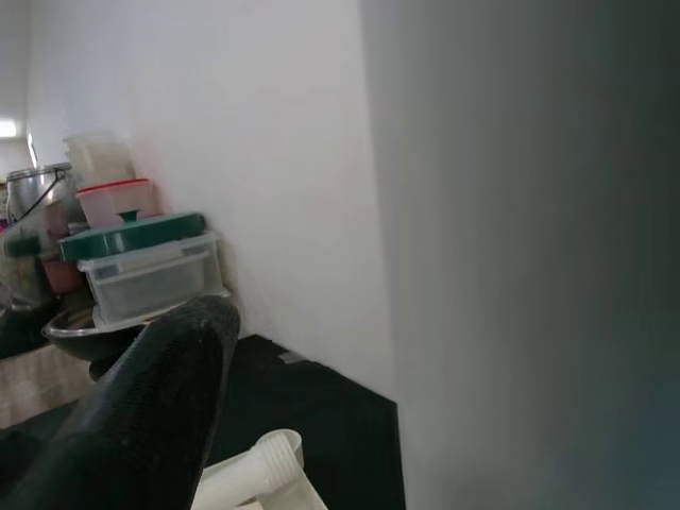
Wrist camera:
**Question:** The spot at pixel 145,282 is how far from the camera? Reply in plain English.
**Answer:** The spot at pixel 145,282 is at a depth of 33.0 in.

**Question:** Could you figure out which of the spot at pixel 222,257 and the spot at pixel 352,378 is farther away? Reply in plain English.
**Answer:** From the camera's viewpoint, the farther of the spot at pixel 222,257 and the spot at pixel 352,378 is the spot at pixel 222,257.

**Question:** How distant is the spot at pixel 352,378 from the spot at pixel 232,271? Reply in plain English.
**Answer:** The estimated distance from the spot at pixel 352,378 to the spot at pixel 232,271 is 14.2 in.

